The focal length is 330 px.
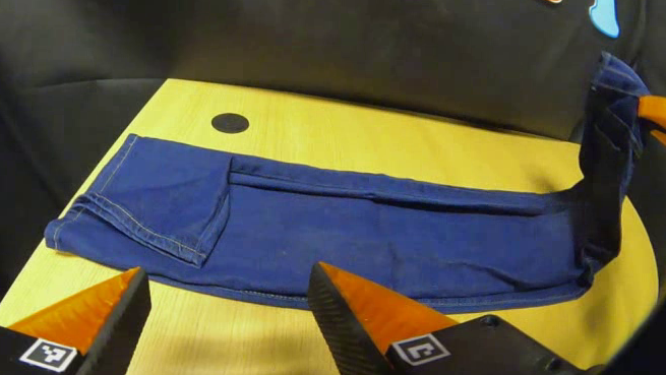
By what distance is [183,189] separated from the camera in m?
0.28

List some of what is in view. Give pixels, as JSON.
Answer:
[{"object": "waist", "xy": [608, 166]}]

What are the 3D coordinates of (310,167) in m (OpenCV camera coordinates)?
(-0.024, -0.025, 0.354)

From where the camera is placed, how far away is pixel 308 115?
17.77 inches

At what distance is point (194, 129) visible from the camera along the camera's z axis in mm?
361

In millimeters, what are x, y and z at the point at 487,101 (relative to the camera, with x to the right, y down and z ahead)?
(306, -164, 553)

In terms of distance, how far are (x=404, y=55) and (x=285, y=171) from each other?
0.30m

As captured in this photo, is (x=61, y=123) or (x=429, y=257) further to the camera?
(x=61, y=123)

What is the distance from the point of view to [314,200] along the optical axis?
32.2cm

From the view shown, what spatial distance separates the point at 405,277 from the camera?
275 mm

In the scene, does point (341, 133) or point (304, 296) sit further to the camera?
point (341, 133)

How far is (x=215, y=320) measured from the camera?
0.20 m

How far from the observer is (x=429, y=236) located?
0.32m

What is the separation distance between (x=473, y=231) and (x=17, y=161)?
0.73 metres

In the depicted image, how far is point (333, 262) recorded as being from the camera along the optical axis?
27.1 cm

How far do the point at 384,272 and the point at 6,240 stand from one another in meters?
0.64

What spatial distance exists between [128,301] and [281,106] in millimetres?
399

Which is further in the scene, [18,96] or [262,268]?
[18,96]
